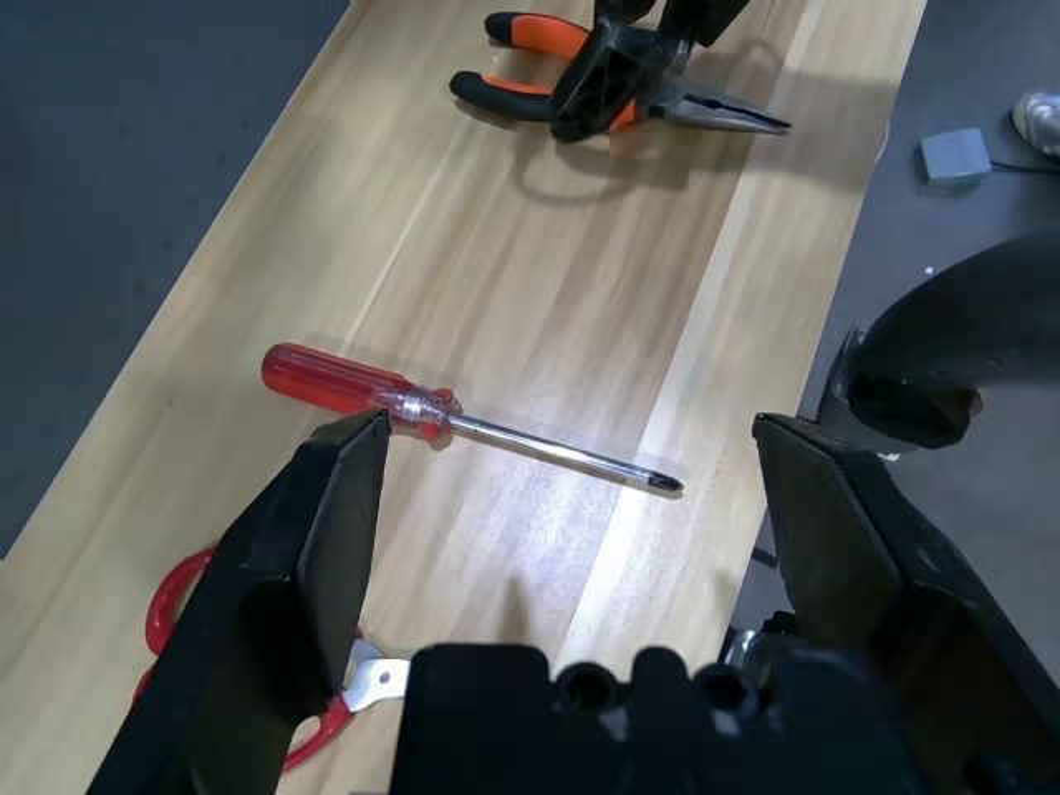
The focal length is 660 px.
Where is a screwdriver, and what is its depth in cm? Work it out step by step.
Position in the image: (340, 385)
Opposite edges: (263, 358), (669, 493)
Apparent size = sqrt((669 - 263)^2 + (493 - 358)^2) = 428 px
Actual size ≈ 17.7 cm
Depth = focal length * actual size / apparent size = 660 * 17.7 / 428 = 27.3 cm
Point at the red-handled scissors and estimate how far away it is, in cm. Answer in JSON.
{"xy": [381, 678], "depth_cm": 24.6}
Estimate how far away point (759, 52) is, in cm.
31.4
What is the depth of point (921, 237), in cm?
89.7
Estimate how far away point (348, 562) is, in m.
0.101
